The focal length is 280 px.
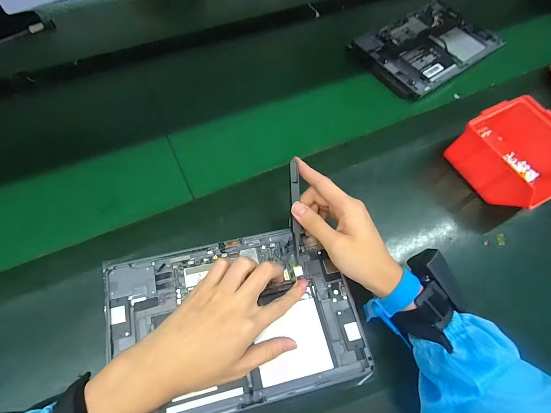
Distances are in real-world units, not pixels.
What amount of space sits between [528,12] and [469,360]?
953mm

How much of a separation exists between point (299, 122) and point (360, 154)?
0.11 metres

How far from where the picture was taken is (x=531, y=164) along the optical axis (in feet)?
1.52

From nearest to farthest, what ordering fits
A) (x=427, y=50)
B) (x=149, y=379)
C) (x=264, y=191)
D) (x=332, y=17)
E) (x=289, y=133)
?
(x=149, y=379), (x=264, y=191), (x=289, y=133), (x=427, y=50), (x=332, y=17)

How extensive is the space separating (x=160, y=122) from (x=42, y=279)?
462 millimetres

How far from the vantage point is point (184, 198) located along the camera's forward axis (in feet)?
1.25

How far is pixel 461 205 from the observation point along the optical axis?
425 mm

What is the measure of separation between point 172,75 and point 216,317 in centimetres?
58.2

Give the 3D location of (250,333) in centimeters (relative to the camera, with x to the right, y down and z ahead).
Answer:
(-2.3, 11.7, 25.5)

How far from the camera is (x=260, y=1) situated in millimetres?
1269

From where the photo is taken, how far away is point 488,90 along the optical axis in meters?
0.55

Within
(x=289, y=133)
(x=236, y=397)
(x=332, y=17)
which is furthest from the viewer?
(x=332, y=17)

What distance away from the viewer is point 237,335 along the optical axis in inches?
9.77

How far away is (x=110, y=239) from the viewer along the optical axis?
34.5cm

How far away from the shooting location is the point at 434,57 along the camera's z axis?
0.56 meters

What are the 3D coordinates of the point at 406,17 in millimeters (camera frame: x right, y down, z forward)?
(266, -388, 617)

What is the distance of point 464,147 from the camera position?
16.41 inches

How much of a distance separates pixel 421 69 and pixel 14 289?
700mm

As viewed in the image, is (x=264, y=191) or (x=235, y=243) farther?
(x=264, y=191)

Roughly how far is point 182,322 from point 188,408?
0.296 ft

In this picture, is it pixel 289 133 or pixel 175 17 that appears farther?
pixel 175 17

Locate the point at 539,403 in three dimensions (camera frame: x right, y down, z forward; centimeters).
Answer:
(22.5, 17.0, 25.2)

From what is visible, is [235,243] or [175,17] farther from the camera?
[175,17]
